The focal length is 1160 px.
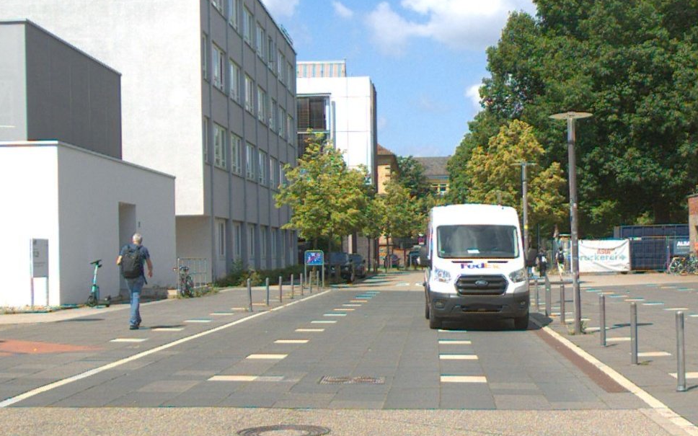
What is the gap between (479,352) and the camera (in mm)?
17244

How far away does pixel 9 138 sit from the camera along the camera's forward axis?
35342 mm

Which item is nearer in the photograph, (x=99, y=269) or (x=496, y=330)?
(x=496, y=330)

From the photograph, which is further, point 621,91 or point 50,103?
point 621,91

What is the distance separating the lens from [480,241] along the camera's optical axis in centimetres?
2475

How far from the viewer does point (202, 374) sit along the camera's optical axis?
47.8 feet

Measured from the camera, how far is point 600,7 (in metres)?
69.4

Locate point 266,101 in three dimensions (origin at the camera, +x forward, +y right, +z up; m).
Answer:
(72.55, -5.08, 6.86)

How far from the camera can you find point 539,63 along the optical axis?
2897 inches

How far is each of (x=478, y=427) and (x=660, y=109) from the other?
60.3 meters

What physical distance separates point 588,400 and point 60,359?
26.3 feet

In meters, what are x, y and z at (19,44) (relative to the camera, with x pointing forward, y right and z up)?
(35.40, -9.76, 4.91)

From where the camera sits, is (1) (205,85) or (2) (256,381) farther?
(1) (205,85)

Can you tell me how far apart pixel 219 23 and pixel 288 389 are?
45960 mm

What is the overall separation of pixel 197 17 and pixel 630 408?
4355 cm

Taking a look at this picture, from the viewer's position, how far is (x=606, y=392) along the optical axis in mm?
12300

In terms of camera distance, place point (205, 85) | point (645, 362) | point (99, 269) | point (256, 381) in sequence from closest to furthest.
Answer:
1. point (256, 381)
2. point (645, 362)
3. point (99, 269)
4. point (205, 85)

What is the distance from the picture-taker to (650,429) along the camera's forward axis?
9.69 metres

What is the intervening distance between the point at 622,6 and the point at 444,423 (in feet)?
203

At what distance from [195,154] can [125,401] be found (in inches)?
1609

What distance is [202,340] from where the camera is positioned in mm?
20248

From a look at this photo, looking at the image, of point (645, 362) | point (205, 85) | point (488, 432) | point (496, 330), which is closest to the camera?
point (488, 432)

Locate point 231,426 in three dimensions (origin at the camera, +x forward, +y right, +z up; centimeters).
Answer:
(1010, -101, -171)
